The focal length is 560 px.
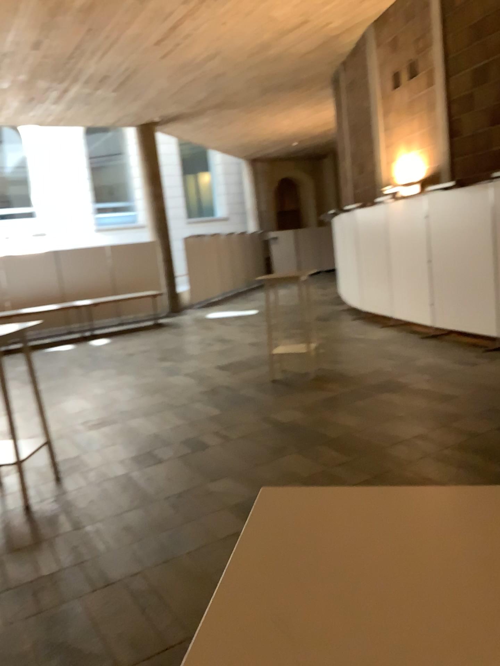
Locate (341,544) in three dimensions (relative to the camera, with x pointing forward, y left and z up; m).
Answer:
(0.72, -0.12, -0.28)

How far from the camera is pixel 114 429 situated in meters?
4.95

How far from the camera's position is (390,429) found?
4305 millimetres

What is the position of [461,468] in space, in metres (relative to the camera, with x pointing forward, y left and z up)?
(3.54, -1.34, -0.90)

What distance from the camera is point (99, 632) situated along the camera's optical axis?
93.5 inches

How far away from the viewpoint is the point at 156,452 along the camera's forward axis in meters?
4.39

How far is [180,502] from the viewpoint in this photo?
3.57m

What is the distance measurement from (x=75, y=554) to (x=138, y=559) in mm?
382

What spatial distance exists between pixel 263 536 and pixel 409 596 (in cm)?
22

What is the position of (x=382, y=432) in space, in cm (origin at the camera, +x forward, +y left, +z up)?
(427, -102, -81)

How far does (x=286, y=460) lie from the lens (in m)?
4.01

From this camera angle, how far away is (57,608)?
8.44 feet

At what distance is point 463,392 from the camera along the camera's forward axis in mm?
4875

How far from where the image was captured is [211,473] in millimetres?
3953

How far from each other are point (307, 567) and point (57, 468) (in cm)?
395

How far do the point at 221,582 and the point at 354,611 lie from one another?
16 centimetres
